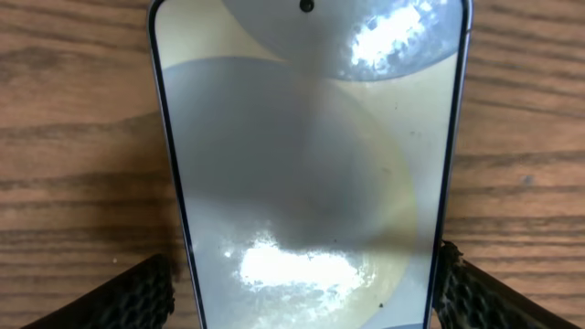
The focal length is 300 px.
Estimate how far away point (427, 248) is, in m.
0.088
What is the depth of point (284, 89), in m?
0.073
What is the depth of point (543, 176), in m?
0.089
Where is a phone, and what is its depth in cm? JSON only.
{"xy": [309, 87], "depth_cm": 7.3}
